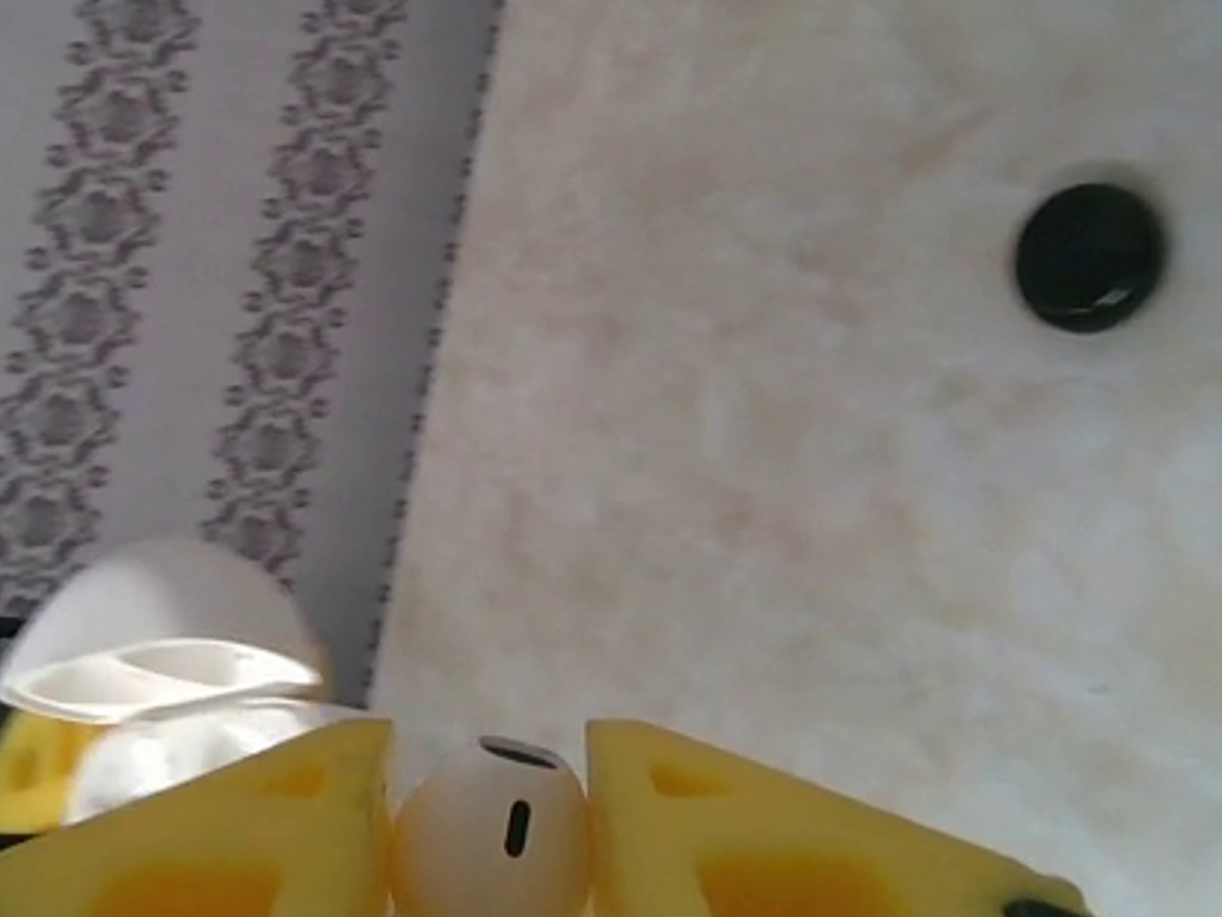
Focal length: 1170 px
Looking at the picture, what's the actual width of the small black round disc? I'd estimate 1.9 inches.
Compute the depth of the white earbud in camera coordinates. Looks like 3.5 inches.
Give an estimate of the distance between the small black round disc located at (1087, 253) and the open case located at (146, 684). Close to 13.2 inches.
